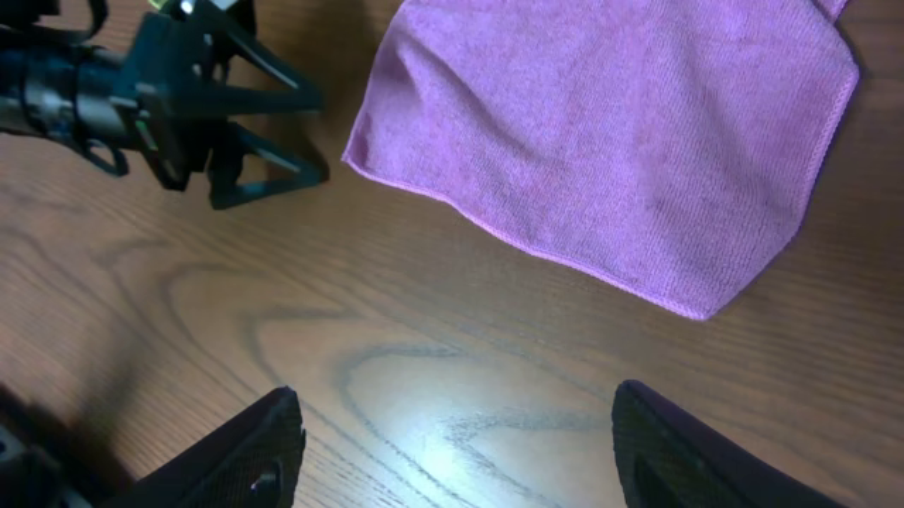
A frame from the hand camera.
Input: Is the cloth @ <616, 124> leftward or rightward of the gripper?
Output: right
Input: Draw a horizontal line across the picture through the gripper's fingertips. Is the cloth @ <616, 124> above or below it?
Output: above
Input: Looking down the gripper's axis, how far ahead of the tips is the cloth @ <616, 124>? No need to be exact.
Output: approximately 21 centimeters
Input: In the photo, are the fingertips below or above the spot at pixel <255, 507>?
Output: above
